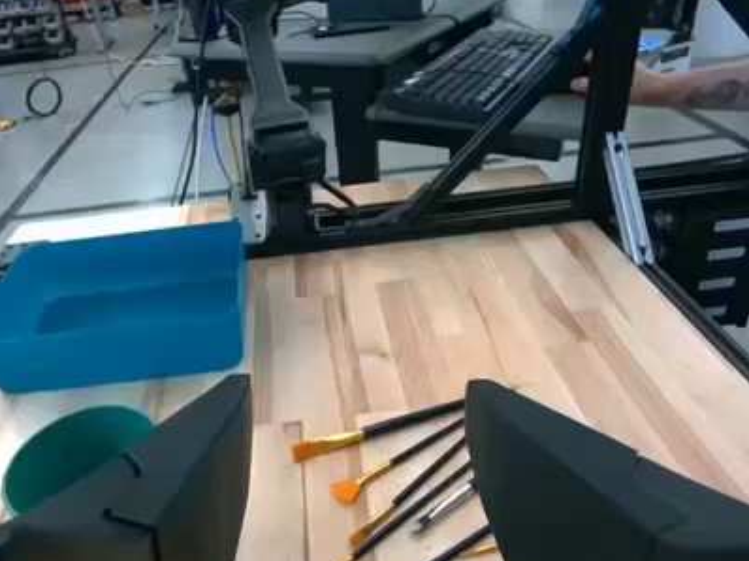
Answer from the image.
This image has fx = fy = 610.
Approaching the smooth teal cup seen at (87, 437) to sweep it over to the brush seen at (326, 443): come at it from the left or right, in camera terms?
=> Left.
Which of the smooth teal cup seen at (87, 437) or the brush seen at (326, 443) would come nearer the other if slid rightward in the camera's view?
=> The smooth teal cup.
